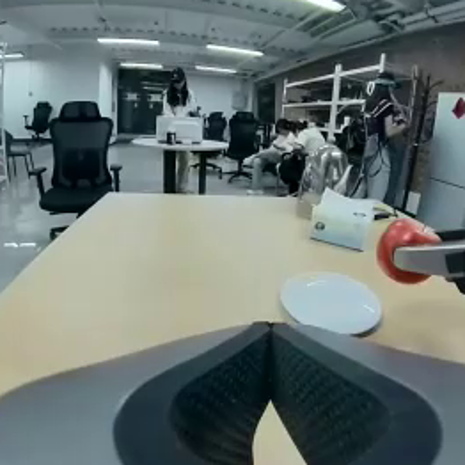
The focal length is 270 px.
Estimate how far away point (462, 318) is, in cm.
34.8
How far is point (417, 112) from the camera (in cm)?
301.8
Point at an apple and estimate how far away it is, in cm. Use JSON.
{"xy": [389, 245], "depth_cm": 29.9}
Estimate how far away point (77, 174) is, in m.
1.811
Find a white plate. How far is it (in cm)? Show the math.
Pixel: (329, 306)
Endpoints: (283, 289), (381, 315)
Apparent size = √((381 − 283)² + (315 − 289)²) = 101 px
True size ≈ 14.9 cm
Depth = focal length × true size / apparent size = 270 × 14.9 / 101 = 39.8 cm
